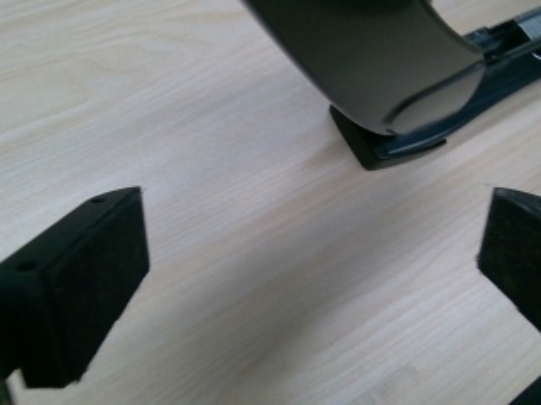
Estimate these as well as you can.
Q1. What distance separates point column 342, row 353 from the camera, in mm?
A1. 165 mm.

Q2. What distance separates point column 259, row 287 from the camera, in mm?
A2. 170 mm.

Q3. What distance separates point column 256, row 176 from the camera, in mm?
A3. 187 mm.

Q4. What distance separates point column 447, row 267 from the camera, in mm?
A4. 182 mm.

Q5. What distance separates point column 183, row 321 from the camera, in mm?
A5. 163 mm.

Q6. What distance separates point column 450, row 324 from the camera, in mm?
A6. 173 mm.

